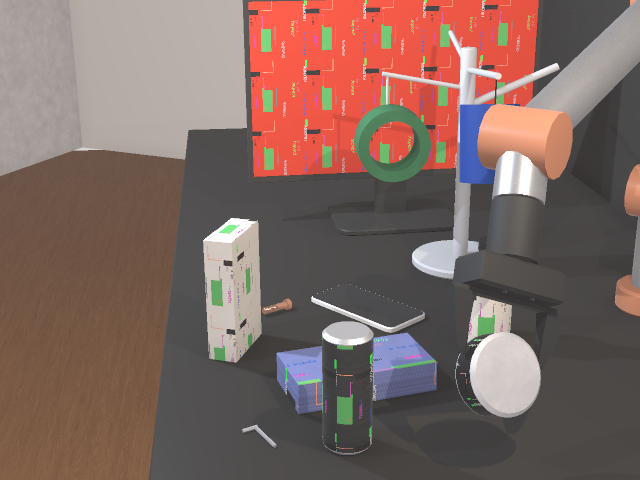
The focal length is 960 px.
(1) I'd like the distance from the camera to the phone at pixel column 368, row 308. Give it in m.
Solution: 1.35 m
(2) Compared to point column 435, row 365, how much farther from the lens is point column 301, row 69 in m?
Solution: 0.51 m
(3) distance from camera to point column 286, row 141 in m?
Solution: 1.68 m
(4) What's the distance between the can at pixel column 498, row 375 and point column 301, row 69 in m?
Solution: 0.84 m
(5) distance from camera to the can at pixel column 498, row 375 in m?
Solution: 0.95 m
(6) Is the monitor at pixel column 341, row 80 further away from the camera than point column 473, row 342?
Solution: Yes
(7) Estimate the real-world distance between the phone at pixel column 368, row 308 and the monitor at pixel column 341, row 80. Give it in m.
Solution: 0.48 m
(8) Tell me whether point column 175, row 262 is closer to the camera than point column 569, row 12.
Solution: Yes
